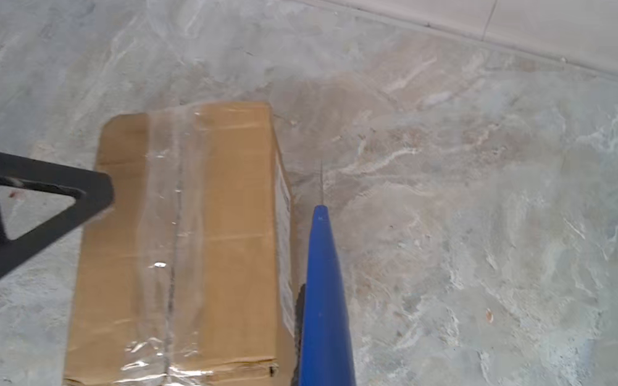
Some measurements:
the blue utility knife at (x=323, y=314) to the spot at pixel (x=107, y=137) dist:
0.271 m.
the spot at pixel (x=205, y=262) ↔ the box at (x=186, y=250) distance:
0.016 m.
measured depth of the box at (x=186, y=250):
0.270 m.
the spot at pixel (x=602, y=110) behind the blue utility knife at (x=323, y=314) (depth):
0.373 m.
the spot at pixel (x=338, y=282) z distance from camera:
0.104 m.
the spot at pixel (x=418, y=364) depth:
0.374 m.
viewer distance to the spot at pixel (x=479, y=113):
0.481 m.
